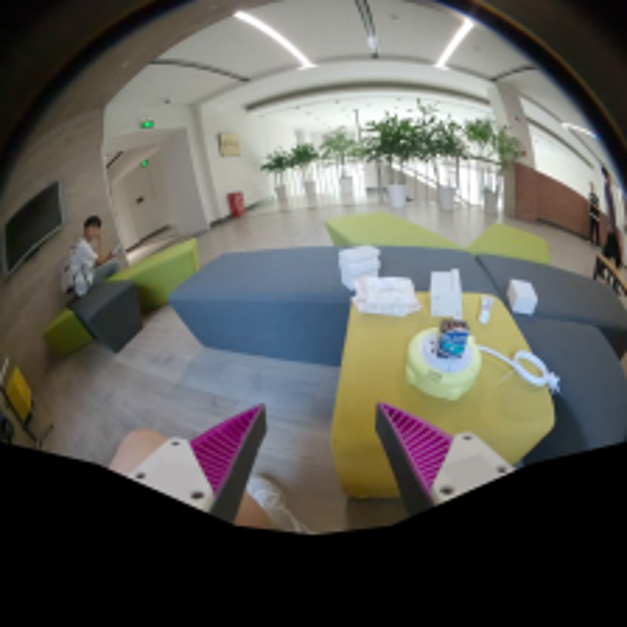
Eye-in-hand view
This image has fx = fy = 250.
<question>What is the depth value of pixel <359, 202> in centimeters? No need to be exact. Format: JSON</question>
<answer>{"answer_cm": 418}</answer>
<question>Along the viewing direction, how far away is pixel <370, 401> in centimeters? No need to be exact. Format: JSON</question>
<answer>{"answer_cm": 36}</answer>
<question>Estimate the camera's range to pixel <412, 326>. (in centimeters) No need to be exact. Format: JSON</question>
<answer>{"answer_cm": 49}</answer>
<question>Is the distance from the camera to pixel <146, 272> greater than the distance to pixel <354, 205>? Format: JSON</question>
<answer>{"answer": false}</answer>
<question>how far away is pixel <146, 272> from pixel <412, 326>
(in centimeters) No need to be exact. Format: JSON</question>
<answer>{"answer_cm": 181}</answer>
